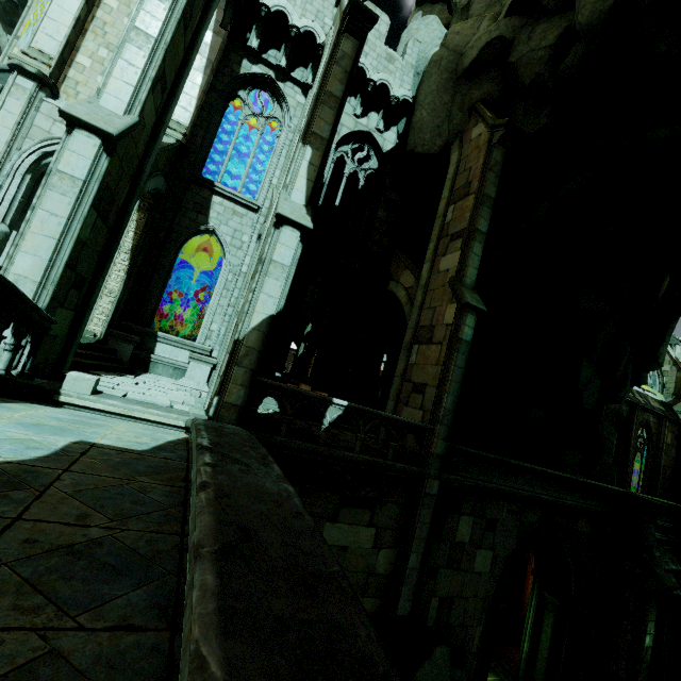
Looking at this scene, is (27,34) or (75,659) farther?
(27,34)

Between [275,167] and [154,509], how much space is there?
14405mm

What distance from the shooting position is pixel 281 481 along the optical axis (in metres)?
2.92

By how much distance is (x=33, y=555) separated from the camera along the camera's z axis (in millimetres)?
1727

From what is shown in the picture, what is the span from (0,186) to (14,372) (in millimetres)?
8215

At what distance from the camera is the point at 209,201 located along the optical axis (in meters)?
13.2

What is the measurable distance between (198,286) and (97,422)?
17342 millimetres

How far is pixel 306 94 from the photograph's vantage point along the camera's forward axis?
14758mm

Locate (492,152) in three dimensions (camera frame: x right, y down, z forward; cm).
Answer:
(510, -631, 1145)

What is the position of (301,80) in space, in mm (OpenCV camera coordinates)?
(-1652, -11067, 14484)

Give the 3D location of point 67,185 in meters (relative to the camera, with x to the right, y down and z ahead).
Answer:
(-5.15, -2.92, 6.42)

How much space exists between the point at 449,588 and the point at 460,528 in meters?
1.70

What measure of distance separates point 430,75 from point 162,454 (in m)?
17.4

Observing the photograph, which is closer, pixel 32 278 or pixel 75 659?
pixel 75 659

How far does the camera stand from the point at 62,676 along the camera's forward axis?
1240 mm

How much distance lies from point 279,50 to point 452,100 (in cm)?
746

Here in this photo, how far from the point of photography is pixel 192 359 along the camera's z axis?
1221 centimetres

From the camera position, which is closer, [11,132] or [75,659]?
[75,659]

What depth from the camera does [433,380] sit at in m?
10.3

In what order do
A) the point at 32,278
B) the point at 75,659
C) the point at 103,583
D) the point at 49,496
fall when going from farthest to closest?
1. the point at 32,278
2. the point at 49,496
3. the point at 103,583
4. the point at 75,659

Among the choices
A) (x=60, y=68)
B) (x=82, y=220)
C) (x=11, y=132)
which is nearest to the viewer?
(x=82, y=220)

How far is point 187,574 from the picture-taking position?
167 cm

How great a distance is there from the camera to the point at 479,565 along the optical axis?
1035 centimetres
